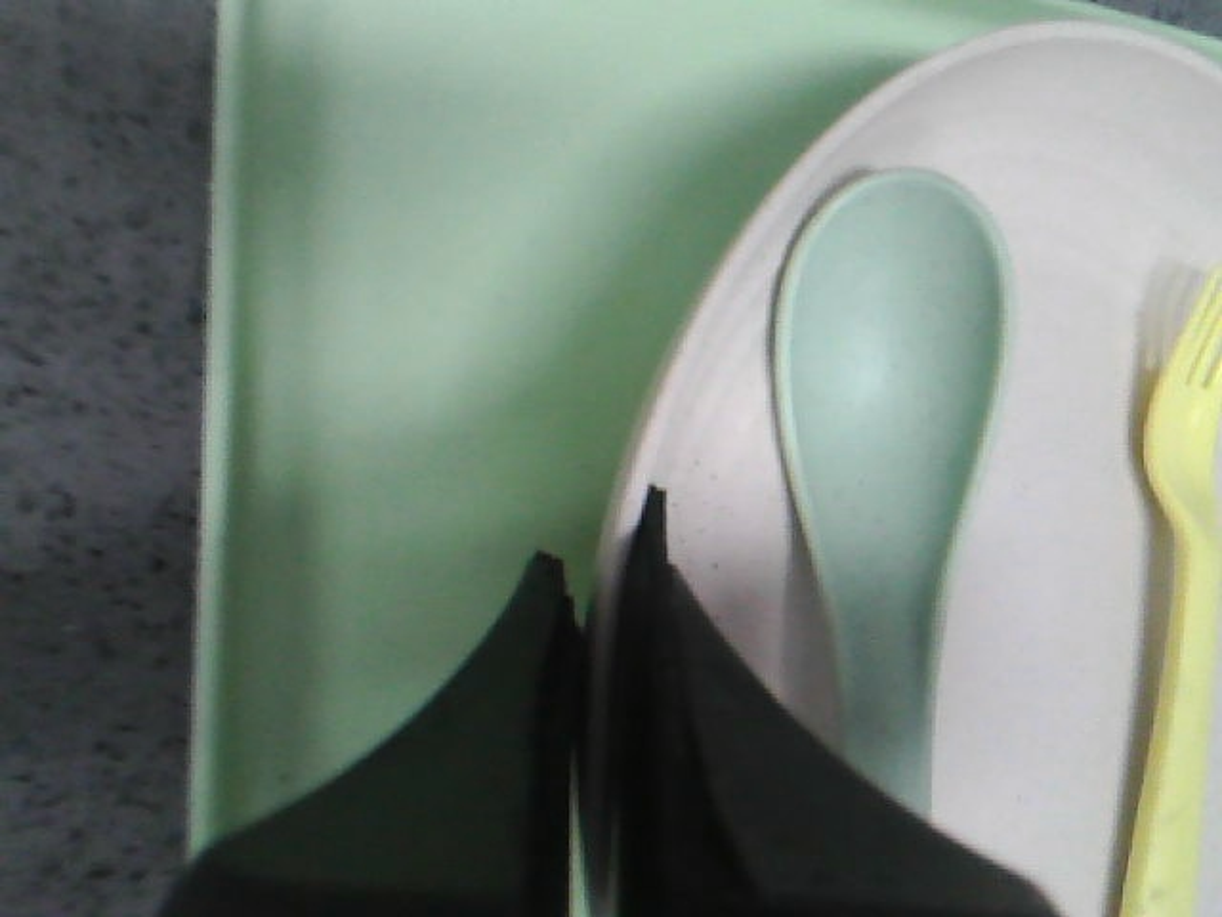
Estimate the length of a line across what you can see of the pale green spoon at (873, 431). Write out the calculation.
True size ~ 9.5 cm
Opposite edges: (836, 675), (913, 171)
Size in pixels = sqrt((913 - 836)**2 + (675 - 171)**2) = 510 px
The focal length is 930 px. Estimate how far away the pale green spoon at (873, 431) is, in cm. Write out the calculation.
Distance = focal length * true size / size in pixels = 930 * 9.5 / 510 = 17.3 cm
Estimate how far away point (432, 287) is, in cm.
15.7
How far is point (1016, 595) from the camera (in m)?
0.197
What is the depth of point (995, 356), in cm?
18.8
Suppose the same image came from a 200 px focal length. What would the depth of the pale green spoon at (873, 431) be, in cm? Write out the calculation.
Distance = focal length * true size / size in pixels = 200 * 9.5 / 510 = 3.7 cm
